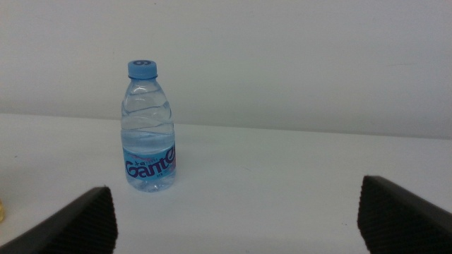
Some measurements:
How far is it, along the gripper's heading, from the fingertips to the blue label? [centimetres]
26.4 cm
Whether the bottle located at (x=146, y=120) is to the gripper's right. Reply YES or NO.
NO
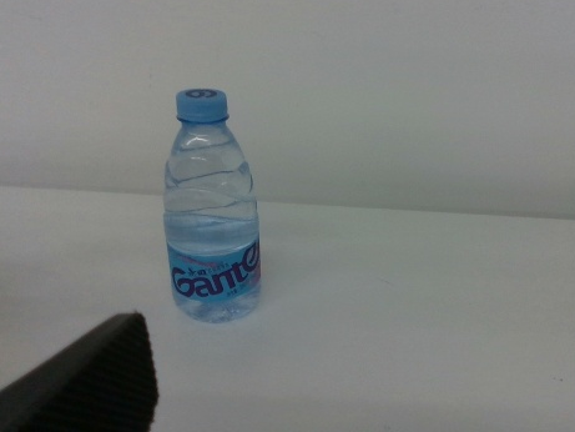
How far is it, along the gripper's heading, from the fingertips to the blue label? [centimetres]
26.4 cm
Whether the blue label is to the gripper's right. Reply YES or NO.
NO
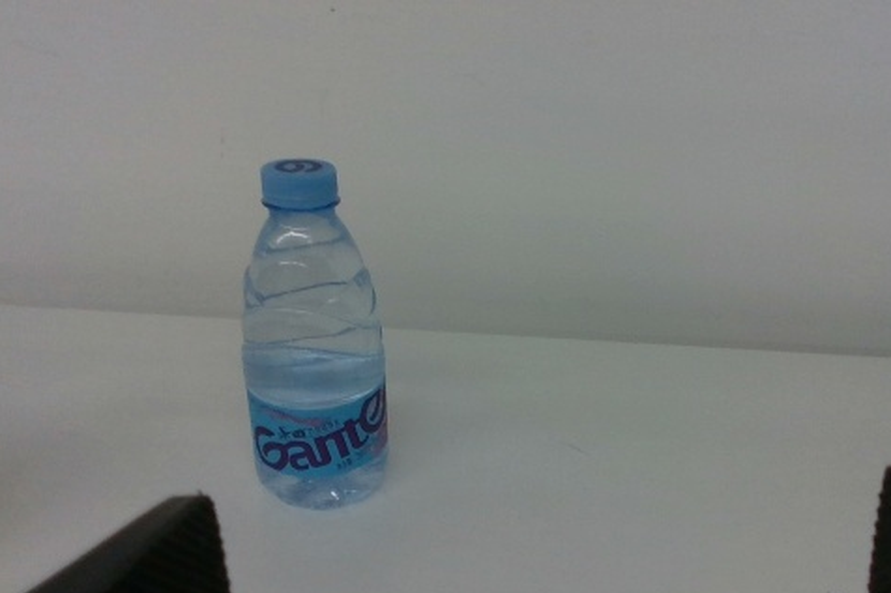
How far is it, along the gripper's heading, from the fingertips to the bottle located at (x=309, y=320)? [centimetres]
26.5 cm
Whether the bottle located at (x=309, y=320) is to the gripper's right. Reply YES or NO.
NO
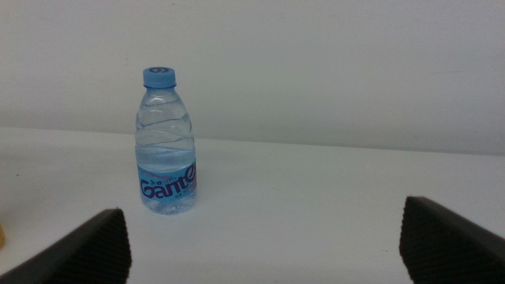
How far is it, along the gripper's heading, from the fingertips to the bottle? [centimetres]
26.4 cm
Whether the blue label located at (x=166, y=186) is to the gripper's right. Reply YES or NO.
NO
